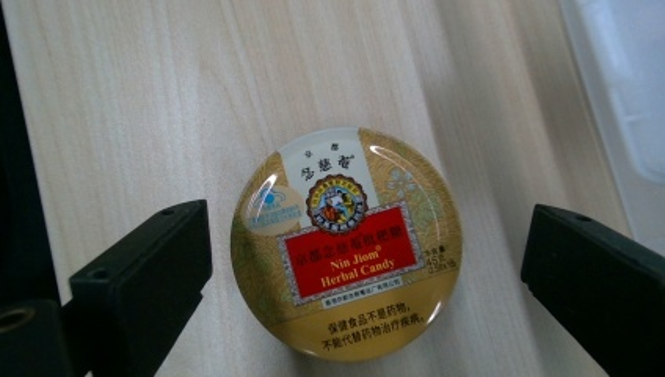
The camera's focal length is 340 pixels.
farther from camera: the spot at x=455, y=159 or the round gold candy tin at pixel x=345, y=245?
the spot at x=455, y=159
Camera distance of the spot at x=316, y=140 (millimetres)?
106 mm
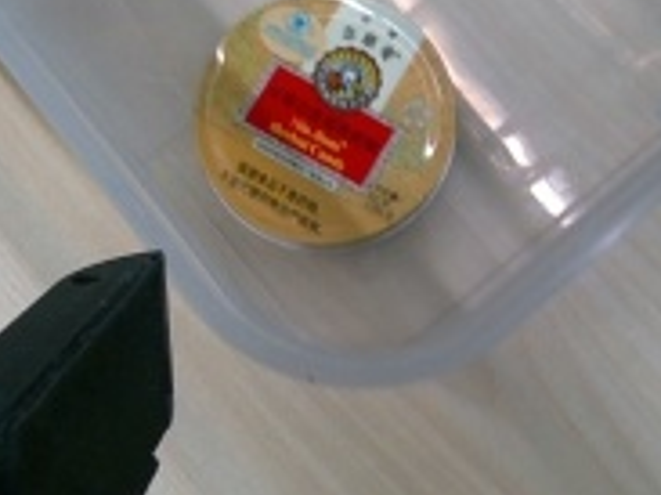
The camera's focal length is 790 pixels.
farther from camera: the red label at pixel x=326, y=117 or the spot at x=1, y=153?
the spot at x=1, y=153
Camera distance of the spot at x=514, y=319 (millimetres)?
227 mm
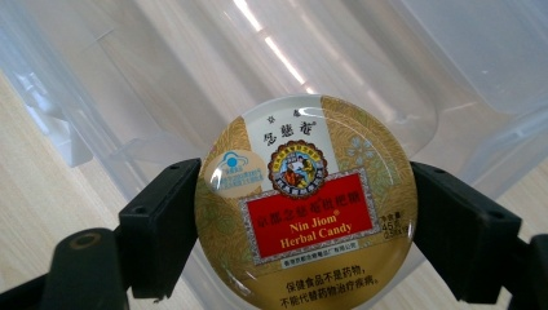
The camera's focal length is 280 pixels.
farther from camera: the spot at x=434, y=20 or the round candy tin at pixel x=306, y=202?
the spot at x=434, y=20
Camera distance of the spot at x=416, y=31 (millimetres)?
221 mm
